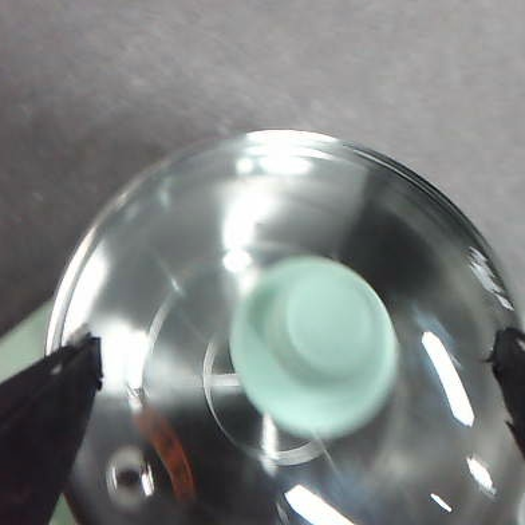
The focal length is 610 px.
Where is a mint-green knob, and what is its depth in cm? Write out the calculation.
Location: (311, 336)
Opposite edges: (249, 296), (383, 401)
Span in the image = sqrt((383 - 249)^2 + (401 - 296)^2) = 170 px
Physical span ≈ 4.9 cm
Depth = focal length * physical span / span in the image = 610 * 4.9 / 170 = 17.6 cm
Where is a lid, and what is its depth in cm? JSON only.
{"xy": [296, 307], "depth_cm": 16.2}
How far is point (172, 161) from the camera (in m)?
0.210
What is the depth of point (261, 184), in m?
0.223
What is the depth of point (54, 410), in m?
0.103
